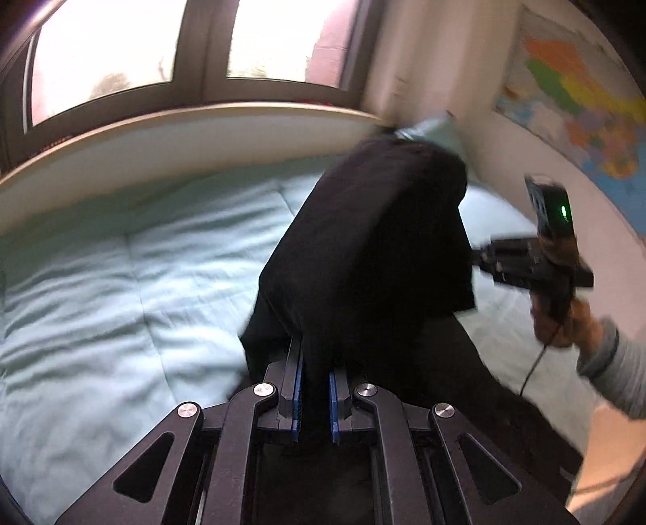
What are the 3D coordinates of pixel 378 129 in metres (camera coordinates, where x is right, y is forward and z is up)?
(0.215, 0.784, 0.530)

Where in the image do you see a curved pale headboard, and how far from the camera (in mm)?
(162, 141), 408 mm

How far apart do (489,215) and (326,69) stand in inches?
29.59

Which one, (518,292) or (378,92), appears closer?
(518,292)

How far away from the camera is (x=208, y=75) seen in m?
0.446

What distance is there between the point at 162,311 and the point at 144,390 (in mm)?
124

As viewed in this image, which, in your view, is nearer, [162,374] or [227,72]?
[162,374]

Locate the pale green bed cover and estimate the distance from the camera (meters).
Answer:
[122,283], 0.314 meters

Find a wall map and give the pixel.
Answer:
[577, 89]

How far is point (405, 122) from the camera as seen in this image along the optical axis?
79.1cm

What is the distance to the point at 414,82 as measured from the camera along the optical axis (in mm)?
678

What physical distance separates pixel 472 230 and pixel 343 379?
2.244 feet

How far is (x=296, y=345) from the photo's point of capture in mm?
106

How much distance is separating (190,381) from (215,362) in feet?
0.148

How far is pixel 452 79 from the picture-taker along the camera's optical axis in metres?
0.573

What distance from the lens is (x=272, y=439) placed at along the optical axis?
0.214ft

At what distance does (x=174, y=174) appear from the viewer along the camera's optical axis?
479 mm

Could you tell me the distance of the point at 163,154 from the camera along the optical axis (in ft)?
1.408

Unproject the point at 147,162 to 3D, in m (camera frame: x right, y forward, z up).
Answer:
(-0.382, 0.415, 0.248)

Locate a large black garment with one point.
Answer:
(375, 250)
